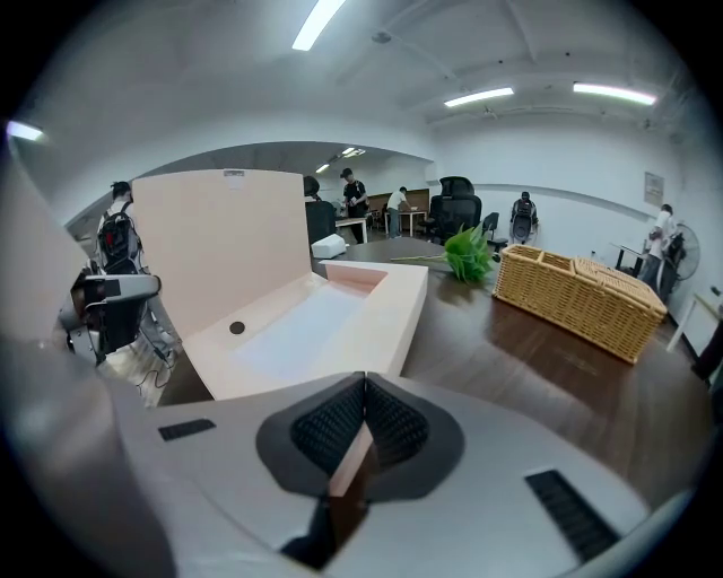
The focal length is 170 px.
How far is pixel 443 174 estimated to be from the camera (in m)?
3.705

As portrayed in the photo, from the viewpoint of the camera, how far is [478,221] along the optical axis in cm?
109.4

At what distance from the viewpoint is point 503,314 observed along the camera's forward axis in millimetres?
244

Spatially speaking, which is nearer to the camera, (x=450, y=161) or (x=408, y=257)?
(x=408, y=257)

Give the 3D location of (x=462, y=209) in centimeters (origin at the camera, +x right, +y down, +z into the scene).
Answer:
(75.0, -61.8, 113.9)

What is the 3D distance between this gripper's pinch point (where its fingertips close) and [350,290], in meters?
0.231

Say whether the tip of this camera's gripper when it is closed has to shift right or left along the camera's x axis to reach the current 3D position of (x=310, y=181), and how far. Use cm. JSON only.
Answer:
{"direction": "left", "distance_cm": 35.2}

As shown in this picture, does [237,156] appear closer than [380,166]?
Yes

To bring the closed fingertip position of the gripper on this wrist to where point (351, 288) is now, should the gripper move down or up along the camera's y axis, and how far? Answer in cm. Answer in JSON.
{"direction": "up", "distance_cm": 5.5}

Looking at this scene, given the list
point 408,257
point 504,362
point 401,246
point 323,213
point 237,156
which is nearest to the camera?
point 504,362

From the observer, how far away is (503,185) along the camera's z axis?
9.179ft

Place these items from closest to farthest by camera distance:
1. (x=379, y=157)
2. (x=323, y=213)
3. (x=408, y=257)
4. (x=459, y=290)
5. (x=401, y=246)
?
(x=459, y=290), (x=408, y=257), (x=401, y=246), (x=323, y=213), (x=379, y=157)

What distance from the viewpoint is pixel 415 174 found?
423.7cm

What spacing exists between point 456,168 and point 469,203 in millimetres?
3614

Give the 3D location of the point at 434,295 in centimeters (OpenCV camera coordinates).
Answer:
(13.7, 1.1, 32.5)

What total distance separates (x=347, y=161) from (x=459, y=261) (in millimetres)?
7532

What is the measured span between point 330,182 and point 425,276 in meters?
6.796

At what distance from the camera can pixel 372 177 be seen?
5.432m

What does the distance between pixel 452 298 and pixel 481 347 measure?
0.128 meters

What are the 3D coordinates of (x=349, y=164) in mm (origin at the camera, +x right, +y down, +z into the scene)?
(-613, -4971, 5857)

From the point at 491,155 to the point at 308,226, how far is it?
4316mm

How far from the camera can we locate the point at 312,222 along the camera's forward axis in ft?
3.390

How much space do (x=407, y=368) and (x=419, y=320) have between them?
97 millimetres

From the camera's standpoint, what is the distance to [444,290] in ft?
1.107

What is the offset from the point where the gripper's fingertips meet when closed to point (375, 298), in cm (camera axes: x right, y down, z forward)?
(2.0, -4.2, 10.7)

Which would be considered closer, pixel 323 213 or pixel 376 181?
pixel 323 213

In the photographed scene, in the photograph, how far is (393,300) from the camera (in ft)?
0.679
